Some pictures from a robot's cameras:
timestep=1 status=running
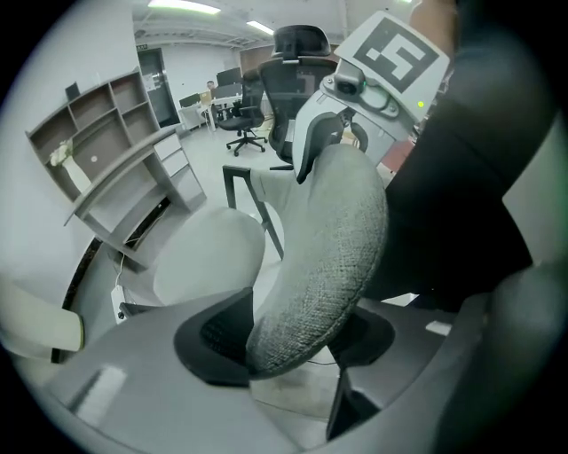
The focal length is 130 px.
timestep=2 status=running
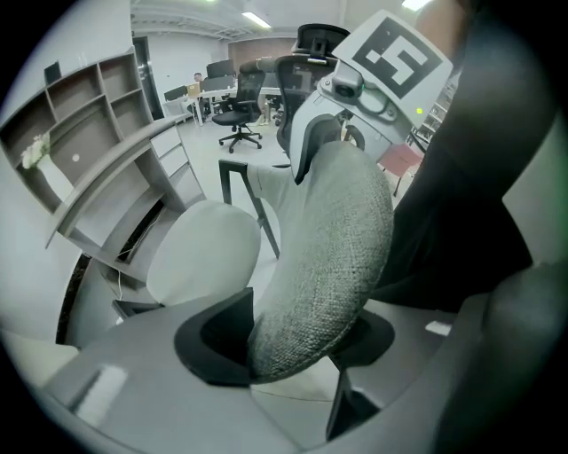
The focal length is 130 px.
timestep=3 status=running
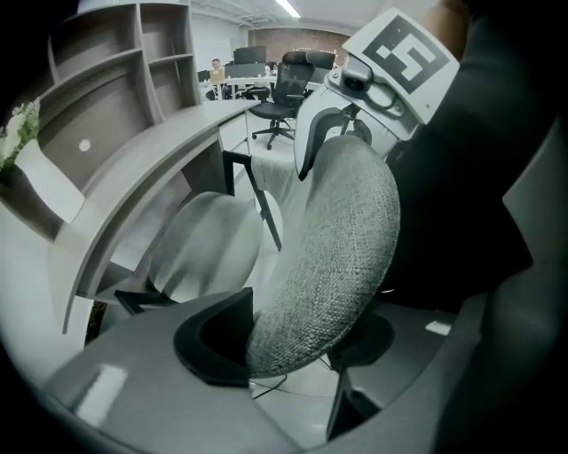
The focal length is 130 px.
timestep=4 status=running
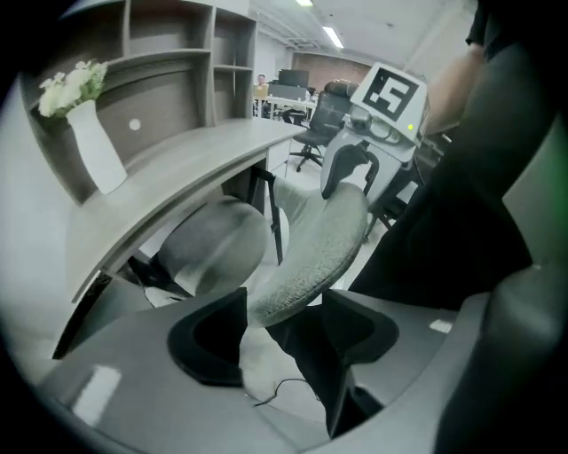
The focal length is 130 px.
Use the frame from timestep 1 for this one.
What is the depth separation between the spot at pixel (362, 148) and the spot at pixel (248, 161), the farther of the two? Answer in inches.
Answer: 53.1 in
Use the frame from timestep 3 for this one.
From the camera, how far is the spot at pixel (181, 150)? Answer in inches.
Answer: 11.0 in
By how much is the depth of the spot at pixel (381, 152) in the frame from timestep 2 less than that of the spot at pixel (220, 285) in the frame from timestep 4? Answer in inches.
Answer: 11.3 in
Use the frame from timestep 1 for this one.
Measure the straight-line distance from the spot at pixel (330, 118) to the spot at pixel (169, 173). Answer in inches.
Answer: 38.5 in
